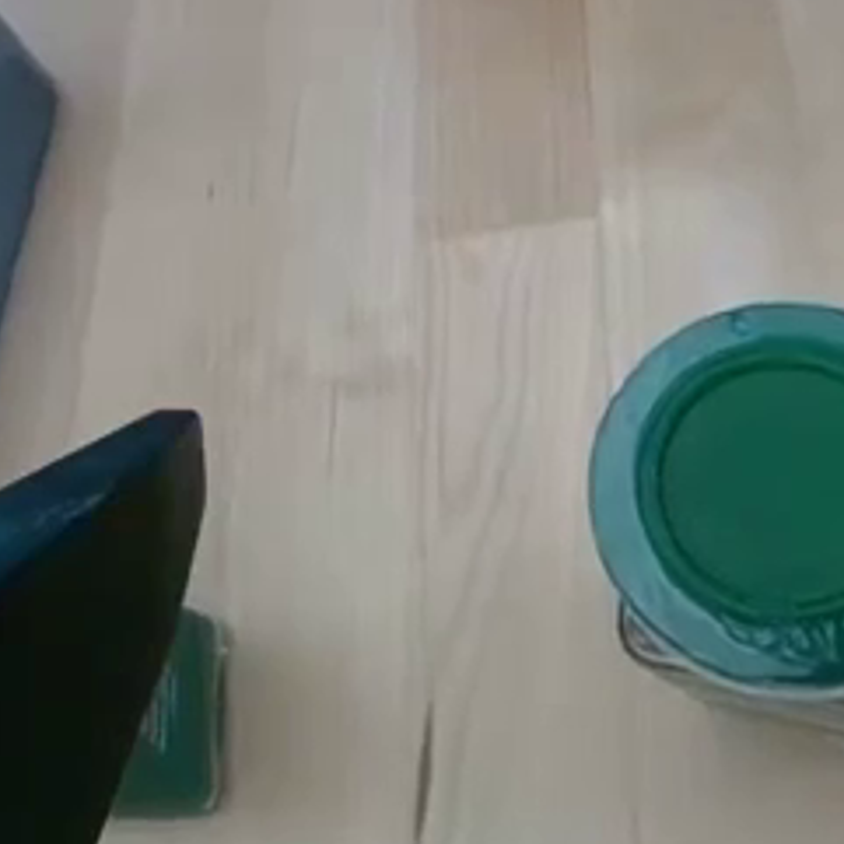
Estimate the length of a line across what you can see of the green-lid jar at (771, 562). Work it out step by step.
Real span ≈ 4.6 cm
Opposite edges: (762, 704), (790, 303)
Span in pixels = √((790 − 762)² + (704 − 303)²) = 402 px
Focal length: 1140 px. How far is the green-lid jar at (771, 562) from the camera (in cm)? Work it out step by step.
Depth = focal length × real span / span in pixels = 1140 × 4.6 / 402 = 13.0 cm
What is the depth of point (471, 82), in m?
0.298
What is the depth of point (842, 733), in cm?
20.9
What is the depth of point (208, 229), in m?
0.306
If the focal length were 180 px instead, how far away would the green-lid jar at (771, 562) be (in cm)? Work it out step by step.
Depth = focal length × real span / span in pixels = 180 × 4.6 / 402 = 2.1 cm
